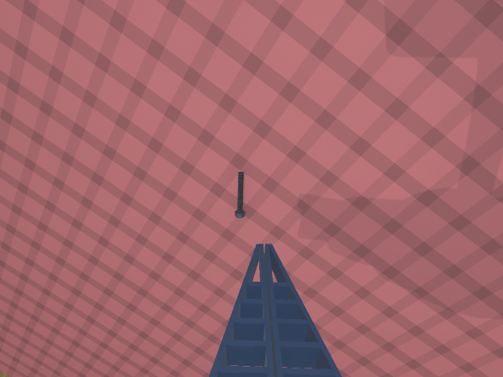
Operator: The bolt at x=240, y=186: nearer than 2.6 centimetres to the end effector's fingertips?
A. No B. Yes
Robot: A. No
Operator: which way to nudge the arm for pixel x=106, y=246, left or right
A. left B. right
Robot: A. left
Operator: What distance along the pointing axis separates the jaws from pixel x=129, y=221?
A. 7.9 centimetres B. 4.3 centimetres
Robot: A. 7.9 centimetres
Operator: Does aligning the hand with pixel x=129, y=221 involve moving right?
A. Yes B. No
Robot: B. No
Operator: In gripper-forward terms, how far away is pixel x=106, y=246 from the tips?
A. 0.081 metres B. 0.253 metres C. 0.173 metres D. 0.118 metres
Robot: A. 0.081 metres
